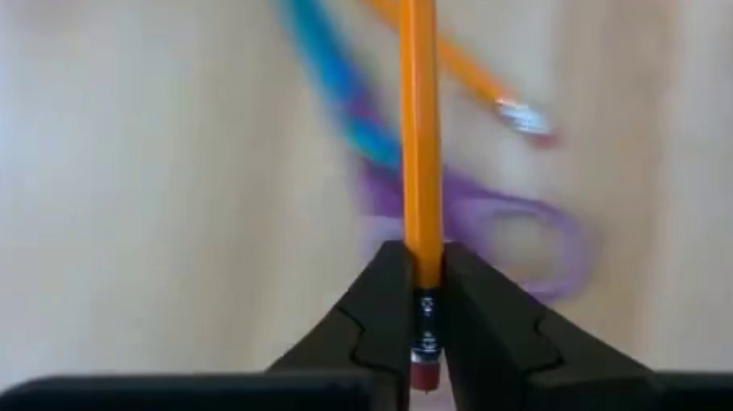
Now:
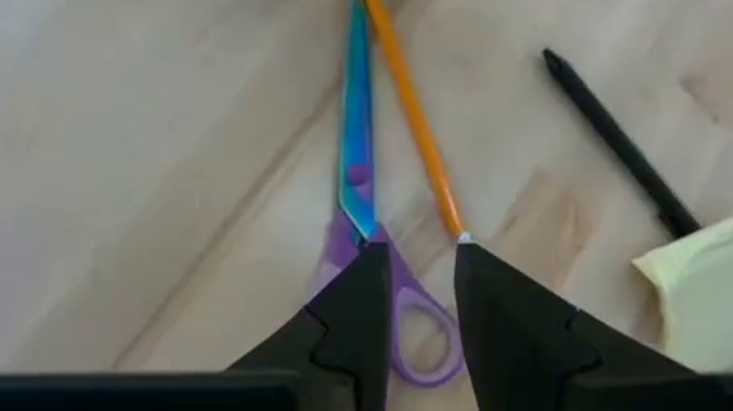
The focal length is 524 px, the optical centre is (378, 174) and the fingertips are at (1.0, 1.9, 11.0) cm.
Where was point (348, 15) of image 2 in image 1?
out of view
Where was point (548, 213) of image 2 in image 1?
[608, 22]
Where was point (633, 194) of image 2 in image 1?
out of view
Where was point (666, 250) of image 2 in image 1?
out of view
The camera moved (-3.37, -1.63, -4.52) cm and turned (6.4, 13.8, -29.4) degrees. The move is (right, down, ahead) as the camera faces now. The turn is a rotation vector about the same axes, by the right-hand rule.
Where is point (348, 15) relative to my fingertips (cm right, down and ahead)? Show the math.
Same point in image 1: out of view, so can't triangulate
Estimated depth ≈ 24.1 cm
Right of the camera = (x - centre x) * depth / focal length = (348 - 378) * 24.1 / 524 = -1.4 cm
Down from the camera = (y - centre y) * depth / focal length = (15 - 174) * 24.1 / 524 = -7.3 cm
From the fingertips = (right, down, depth) - fingertips = (-1.4, -7.3, 24.1) - (1.0, 1.9, 11.0) = (-2.4, -9.2, 13.1) cm
Between the fingers? no
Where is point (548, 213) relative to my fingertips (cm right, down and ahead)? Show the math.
Same point in image 1: (608, 22)
Lens distortion: small
Without the rotation = (608, 22) rotated by (-6.4, -13.8, 29.4) degrees = (498, 180)
Parallax in x = 498 - 548 = -50 px
Pixels from centre = 498 - 378 = 120 px
Depth = (focal length * move right - pixels from centre * move ahead) / parallax = (524 * (-3.37) - 120 * (-4.52)) / (-50) = (-1765.88 - (-542.4)) / (-50) = -1223.48 / (-50) = 24.5 cm
Right of the camera = (x - centre x) * depth / focal length = (548 - 378) * 24.5 / 524 = 7.9 cm
Down from the camera = (y - centre y) * depth / focal length = (213 - 174) * 24.5 / 524 = 1.8 cm
From the fingertips = (right, down, depth) - fingertips = (7.9, 1.8, 24.5) - (1.0, 1.9, 11.0) = (6.9, -0.1, 13.5) cm
Between the fingers? no
